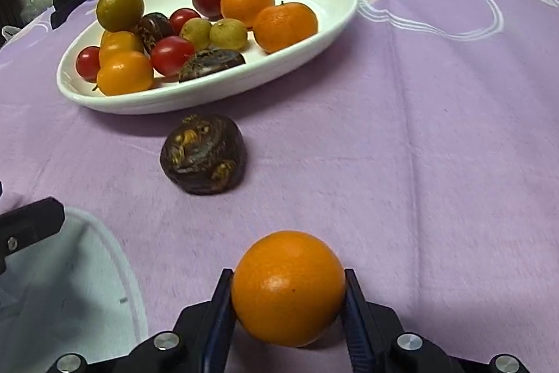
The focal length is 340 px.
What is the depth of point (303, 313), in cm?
9.5
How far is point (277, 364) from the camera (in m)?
0.11
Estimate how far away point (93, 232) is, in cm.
15.6
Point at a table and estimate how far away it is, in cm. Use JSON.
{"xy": [505, 150], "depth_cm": 15.2}
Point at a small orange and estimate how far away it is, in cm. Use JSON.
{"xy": [288, 294], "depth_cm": 9.5}
